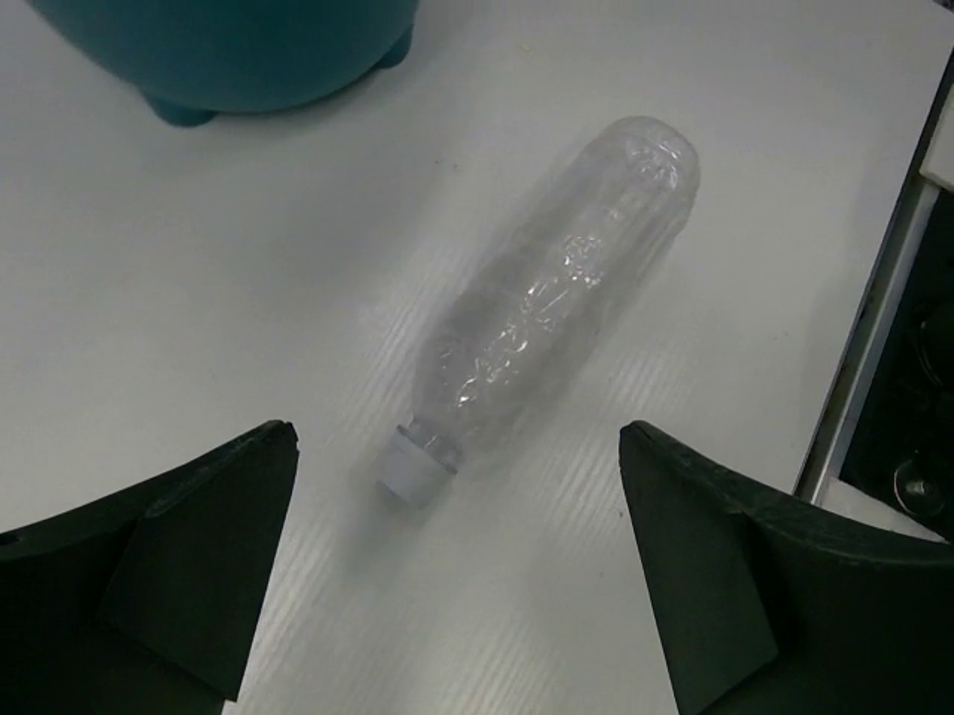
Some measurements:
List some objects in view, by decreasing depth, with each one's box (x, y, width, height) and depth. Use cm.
- teal pot: [30, 0, 387, 127]; 24.8 cm
- clear plastic bottle: [379, 118, 320, 388]; 23.8 cm

